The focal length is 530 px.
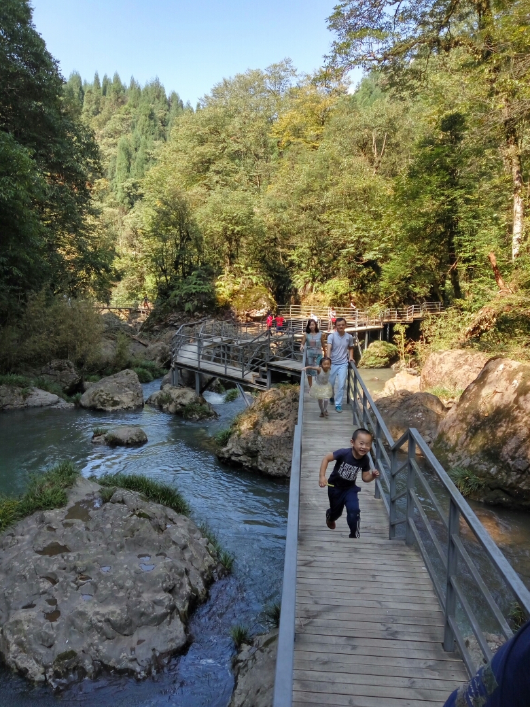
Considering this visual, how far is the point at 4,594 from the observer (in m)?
6.40

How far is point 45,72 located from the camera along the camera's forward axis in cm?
2098

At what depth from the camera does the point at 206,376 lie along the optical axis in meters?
23.0

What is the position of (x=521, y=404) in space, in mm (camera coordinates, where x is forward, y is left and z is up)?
(11805, -5763, -1137)

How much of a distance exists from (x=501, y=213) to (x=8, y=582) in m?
23.3

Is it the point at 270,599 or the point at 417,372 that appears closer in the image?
the point at 270,599

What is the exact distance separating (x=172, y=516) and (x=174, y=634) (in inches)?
80.2

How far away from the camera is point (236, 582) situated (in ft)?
26.0

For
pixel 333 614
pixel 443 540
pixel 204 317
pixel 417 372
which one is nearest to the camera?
pixel 333 614

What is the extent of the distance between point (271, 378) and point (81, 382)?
29.8 feet

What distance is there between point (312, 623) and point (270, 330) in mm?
13473

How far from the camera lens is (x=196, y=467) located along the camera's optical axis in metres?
13.3

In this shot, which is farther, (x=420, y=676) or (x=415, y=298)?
(x=415, y=298)

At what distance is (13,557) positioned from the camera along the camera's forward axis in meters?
6.84

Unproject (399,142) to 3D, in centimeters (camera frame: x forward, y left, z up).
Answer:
(3981, -1017, 1599)

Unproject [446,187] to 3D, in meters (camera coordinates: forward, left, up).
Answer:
(25.72, -8.86, 8.13)

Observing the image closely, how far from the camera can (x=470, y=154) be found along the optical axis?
23750 mm

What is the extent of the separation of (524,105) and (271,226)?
77.8 ft

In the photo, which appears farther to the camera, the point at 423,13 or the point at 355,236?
the point at 355,236

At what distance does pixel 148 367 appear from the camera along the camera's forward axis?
26.9 meters

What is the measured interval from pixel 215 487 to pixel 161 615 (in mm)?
5567

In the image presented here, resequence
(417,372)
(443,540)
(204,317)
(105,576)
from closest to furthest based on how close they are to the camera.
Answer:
(105,576)
(443,540)
(417,372)
(204,317)

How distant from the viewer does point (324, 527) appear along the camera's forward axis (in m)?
5.87
